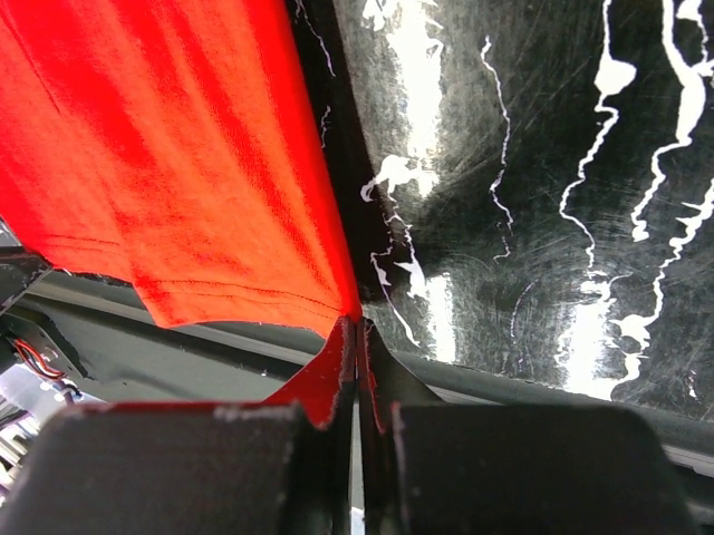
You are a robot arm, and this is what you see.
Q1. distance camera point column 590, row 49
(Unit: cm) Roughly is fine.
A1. approximately 9 cm

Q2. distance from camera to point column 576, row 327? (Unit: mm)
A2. approximately 131 mm

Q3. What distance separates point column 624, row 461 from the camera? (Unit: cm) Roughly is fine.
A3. approximately 3 cm

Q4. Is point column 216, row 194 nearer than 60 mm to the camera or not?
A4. nope

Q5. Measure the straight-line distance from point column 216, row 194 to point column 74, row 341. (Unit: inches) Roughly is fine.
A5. approximately 11 in

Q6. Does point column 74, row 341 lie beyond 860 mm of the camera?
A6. nope

